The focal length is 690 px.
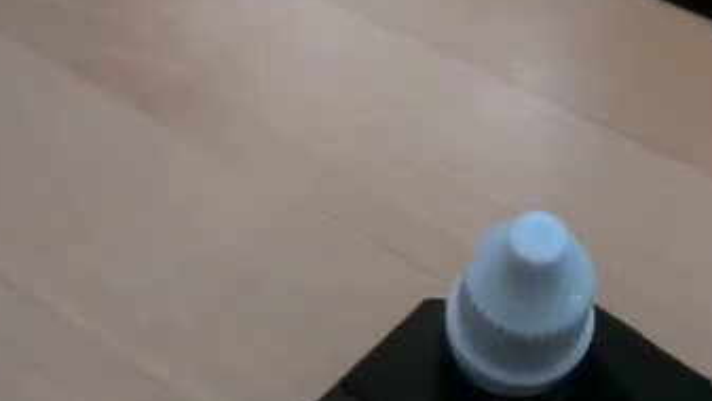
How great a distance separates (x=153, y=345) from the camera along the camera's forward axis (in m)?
0.115

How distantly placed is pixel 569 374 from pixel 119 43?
11.7cm

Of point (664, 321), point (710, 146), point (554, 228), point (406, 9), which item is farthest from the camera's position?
point (406, 9)

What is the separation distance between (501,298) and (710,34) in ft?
0.363

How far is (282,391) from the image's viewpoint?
0.109 metres

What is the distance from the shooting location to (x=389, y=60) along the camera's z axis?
0.148 metres

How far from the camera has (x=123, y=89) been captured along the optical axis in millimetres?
145

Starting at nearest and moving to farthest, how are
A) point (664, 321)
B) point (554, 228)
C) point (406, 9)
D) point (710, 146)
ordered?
point (554, 228), point (664, 321), point (710, 146), point (406, 9)

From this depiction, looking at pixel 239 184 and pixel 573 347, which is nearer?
pixel 573 347

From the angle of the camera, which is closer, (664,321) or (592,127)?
(664,321)

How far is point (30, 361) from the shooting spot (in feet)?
0.375

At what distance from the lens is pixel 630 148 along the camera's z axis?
0.133m

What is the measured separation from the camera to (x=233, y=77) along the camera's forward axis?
14.6 cm

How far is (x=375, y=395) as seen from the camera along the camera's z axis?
0.230ft

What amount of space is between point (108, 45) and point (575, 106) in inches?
3.91

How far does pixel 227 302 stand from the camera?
0.118 meters

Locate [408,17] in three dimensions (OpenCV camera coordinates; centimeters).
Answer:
(1.2, -4.1, 15.5)

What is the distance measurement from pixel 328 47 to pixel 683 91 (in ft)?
0.255

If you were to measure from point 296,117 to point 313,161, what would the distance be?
0.012 metres

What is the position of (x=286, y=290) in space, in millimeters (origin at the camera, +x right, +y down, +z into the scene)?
(-11, 15, 119)

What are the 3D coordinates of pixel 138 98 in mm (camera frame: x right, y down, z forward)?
(-43, -20, 144)

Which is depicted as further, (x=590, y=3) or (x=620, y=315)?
(x=590, y=3)

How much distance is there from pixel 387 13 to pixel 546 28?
36mm
